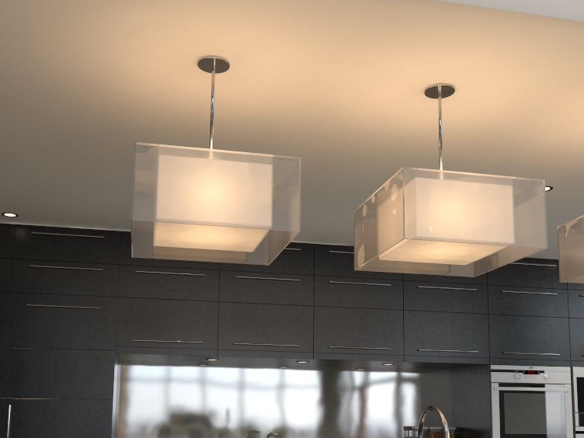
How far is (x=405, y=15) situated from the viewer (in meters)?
2.34

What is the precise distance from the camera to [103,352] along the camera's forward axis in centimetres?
469

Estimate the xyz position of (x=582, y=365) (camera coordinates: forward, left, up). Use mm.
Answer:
(5479, -2361, -1182)

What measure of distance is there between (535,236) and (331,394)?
11.6ft

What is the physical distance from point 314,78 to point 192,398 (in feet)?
11.2

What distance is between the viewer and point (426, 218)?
2378 mm

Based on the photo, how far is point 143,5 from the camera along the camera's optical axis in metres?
2.30

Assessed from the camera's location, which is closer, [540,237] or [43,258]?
[540,237]

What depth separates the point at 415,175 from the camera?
241 cm

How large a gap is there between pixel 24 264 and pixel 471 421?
12.0ft

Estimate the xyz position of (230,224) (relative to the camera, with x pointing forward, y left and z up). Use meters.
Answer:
(2.22, 0.20, -0.02)

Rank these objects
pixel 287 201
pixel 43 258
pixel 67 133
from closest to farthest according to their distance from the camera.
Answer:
1. pixel 287 201
2. pixel 67 133
3. pixel 43 258

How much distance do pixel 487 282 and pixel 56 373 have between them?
3351mm

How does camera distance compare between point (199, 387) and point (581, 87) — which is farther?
point (199, 387)

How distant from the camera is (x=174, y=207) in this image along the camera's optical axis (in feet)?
7.19

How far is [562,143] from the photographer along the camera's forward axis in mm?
3350

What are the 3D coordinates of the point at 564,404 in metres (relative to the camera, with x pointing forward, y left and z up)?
(5.36, -2.19, -1.47)

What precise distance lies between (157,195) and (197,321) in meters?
2.83

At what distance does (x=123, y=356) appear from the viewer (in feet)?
16.5

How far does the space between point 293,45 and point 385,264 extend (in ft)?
3.13

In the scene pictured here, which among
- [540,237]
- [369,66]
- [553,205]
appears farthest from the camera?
[553,205]

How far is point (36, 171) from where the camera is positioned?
3.79 m

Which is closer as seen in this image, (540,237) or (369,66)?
(540,237)
